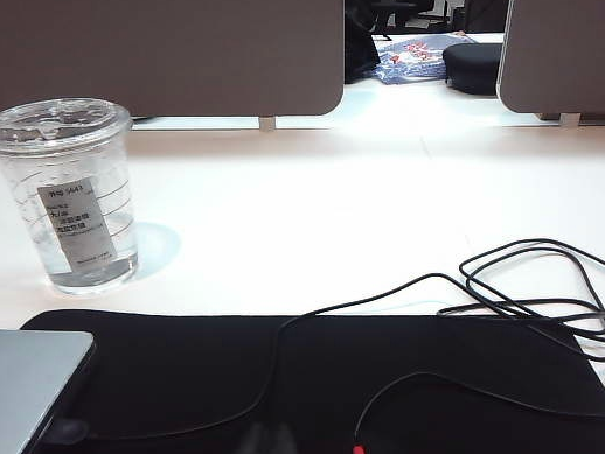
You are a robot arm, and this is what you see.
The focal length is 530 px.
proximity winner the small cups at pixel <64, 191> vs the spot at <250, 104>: The small cups at pixel <64, 191>
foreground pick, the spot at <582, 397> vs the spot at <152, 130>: The spot at <582, 397>
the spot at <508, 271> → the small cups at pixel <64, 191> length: 32.0 cm
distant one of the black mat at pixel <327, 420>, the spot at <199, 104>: The spot at <199, 104>
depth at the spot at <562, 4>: 61.2 cm
